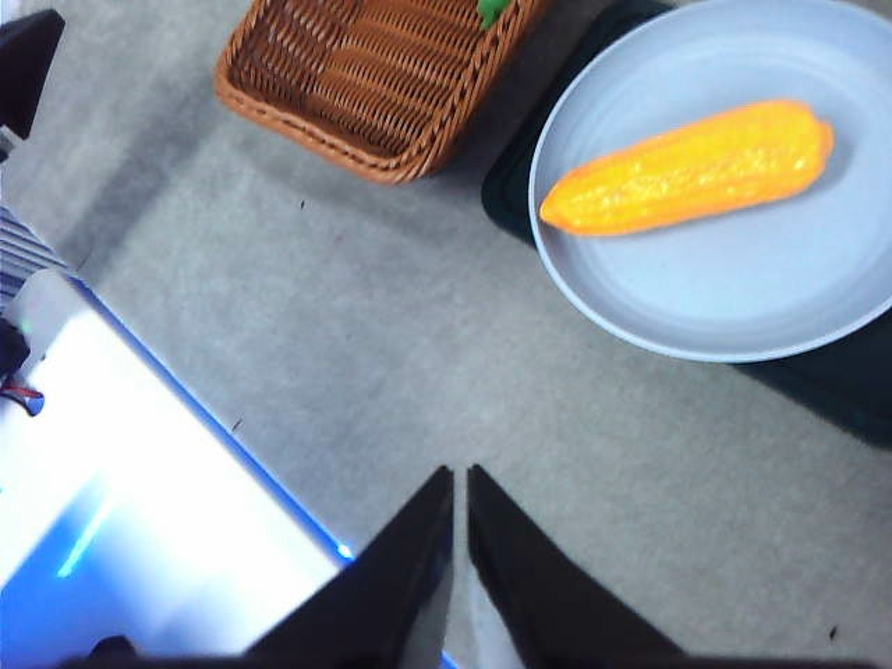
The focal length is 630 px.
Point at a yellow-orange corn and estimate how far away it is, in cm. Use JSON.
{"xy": [689, 167], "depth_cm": 30.1}
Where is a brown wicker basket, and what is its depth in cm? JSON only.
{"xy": [377, 70], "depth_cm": 44.6}
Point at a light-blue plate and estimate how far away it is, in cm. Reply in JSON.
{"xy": [724, 300], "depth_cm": 31.8}
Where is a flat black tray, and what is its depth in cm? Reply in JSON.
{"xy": [835, 377], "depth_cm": 29.4}
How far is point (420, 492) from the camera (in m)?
0.107
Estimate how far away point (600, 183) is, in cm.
31.7
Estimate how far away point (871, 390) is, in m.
0.288
